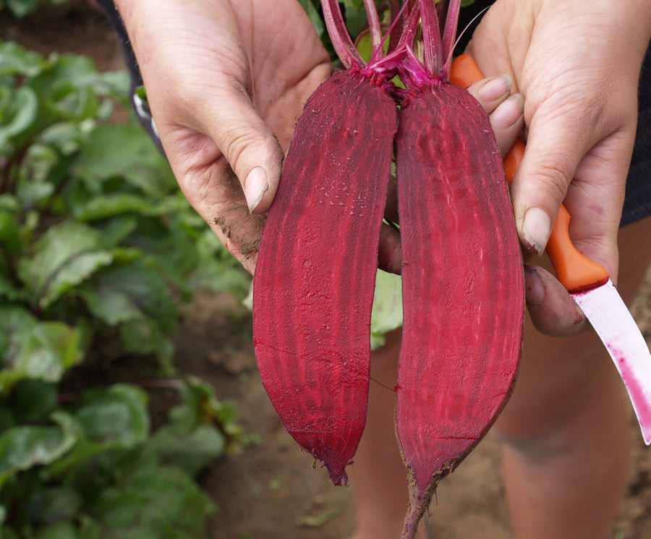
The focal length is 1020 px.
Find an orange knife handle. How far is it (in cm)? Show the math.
Location: (558, 239)
Endpoints: (456, 58), (589, 289)
Size in pixels = √((589 - 456)² + (289 - 58)²) = 267 px
True size ≈ 11.7 cm
Depth = focal length · true size / size in pixels = 1020 · 11.7 / 267 = 44.7 cm
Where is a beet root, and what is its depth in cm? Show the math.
Location: (453, 286)
Endpoints: (410, 536), (457, 87)
Size in pixels = √((457 - 410)² + (536 - 87)²) = 451 px
True size ≈ 19.3 cm
Depth = focal length · true size / size in pixels = 1020 · 19.3 / 451 = 43.6 cm
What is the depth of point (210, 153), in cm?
50.3
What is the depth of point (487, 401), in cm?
42.3
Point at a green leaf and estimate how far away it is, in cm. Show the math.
Location: (149, 503)
Endpoints: (91, 508), (213, 506)
Size in pixels = √((213 - 91)² + (508 - 506)²) = 122 px
True size ≈ 8.7 cm
Depth = focal length · true size / size in pixels = 1020 · 8.7 / 122 = 72.7 cm
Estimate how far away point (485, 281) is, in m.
0.433
